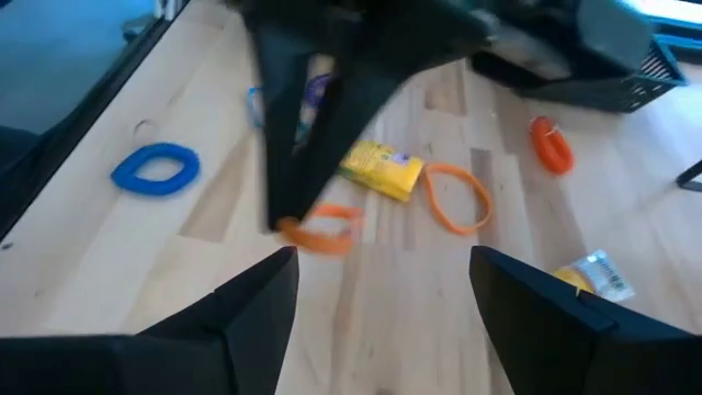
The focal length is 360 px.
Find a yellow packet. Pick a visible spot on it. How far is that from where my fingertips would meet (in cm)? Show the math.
Where the fingertips would meet: at (393, 258), depth ≈ 10.9 cm
Yellow packet: at (376, 166), depth ≈ 27.9 cm
Ahead = object depth - fingertip depth = 27.9 - 10.9 = 17.0 cm
Right of the fingertips ≈ 0.4 cm
Down from the fingertips ≈ -4.3 cm
Total distance = √(ahead² + right² + down²) = √(17.0² + 0.4² + (-4.3)²) = 17.5 cm
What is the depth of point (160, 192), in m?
0.252
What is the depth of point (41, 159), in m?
0.260
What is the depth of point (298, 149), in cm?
10.5
